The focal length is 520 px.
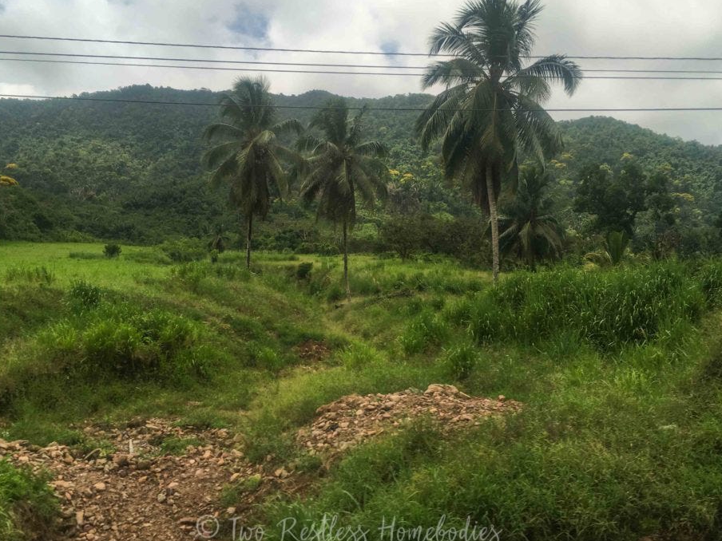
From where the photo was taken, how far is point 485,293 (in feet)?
40.7

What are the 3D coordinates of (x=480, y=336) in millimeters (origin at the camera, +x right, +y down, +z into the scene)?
(2521, 1392, 11081)

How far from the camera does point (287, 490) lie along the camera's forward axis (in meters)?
5.10

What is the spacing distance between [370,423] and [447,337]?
18.5 feet

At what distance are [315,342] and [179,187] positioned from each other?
4693 cm

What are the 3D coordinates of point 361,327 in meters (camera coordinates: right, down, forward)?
(0.01, 1.92, 17.54)

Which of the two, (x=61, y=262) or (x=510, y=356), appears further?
(x=61, y=262)

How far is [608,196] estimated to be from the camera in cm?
3043

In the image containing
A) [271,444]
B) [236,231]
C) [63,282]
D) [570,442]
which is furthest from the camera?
[236,231]

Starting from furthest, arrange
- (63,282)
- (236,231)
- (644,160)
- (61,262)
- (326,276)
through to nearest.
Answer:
1. (644,160)
2. (236,231)
3. (326,276)
4. (61,262)
5. (63,282)

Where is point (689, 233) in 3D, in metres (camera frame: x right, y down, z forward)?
(19.19, -2.18, 30.77)

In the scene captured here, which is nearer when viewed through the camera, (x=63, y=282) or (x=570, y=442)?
(x=570, y=442)

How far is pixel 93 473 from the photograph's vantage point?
5880mm

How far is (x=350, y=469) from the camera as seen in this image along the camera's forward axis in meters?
4.80

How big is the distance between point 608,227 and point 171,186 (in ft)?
148

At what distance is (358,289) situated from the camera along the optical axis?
24200 mm

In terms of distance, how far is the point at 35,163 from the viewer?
64.7m

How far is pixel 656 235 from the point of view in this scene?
32609mm

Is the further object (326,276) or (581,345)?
(326,276)

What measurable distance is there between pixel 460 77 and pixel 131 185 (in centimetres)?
5409

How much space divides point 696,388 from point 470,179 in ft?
46.3

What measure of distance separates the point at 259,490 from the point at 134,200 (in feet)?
181

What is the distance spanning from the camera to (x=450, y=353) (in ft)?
30.2
